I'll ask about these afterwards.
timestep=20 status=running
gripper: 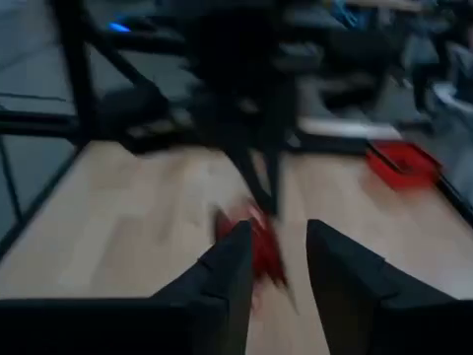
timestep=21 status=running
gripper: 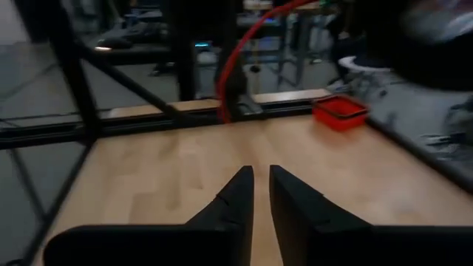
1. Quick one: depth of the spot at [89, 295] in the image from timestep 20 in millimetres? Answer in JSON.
{"result_mm": 387}
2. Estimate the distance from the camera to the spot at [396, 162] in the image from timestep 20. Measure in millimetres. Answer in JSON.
{"result_mm": 681}
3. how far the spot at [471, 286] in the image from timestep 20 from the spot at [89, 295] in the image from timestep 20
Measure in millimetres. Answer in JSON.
{"result_mm": 514}
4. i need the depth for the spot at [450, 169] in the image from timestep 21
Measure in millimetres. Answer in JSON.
{"result_mm": 478}
